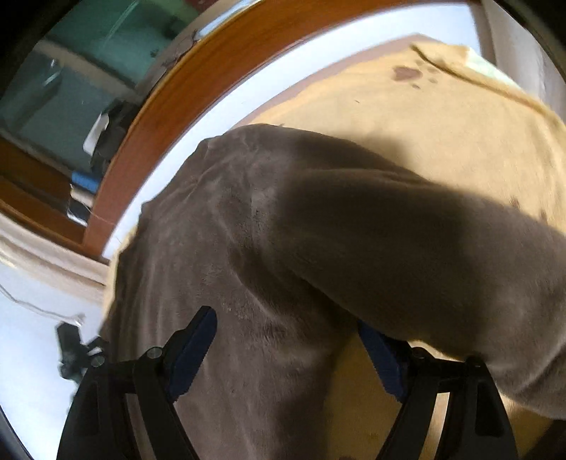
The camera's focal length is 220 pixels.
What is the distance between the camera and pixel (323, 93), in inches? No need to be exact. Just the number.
9
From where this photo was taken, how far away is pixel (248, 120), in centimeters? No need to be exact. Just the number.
34
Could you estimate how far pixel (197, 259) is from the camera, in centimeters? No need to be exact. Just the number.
23
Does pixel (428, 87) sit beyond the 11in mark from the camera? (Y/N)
N
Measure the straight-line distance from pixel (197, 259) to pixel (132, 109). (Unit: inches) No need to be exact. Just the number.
18
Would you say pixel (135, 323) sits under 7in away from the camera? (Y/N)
N
